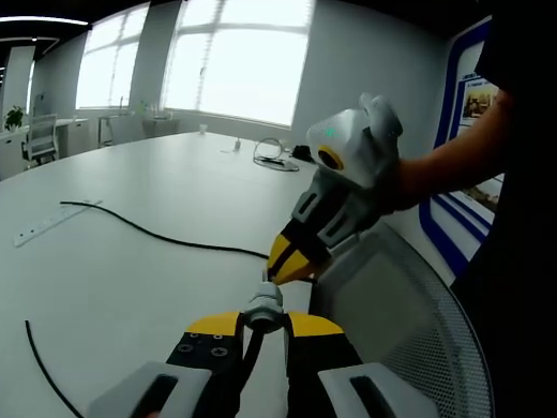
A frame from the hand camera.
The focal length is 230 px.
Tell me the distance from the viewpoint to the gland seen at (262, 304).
112 millimeters.
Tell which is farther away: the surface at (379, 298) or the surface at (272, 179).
The surface at (272, 179).
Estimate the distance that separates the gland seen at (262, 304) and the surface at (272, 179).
886 millimeters.
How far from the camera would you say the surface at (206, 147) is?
1396 millimeters.
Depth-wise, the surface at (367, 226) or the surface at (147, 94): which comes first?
The surface at (367, 226).
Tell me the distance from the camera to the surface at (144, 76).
2443 millimeters.
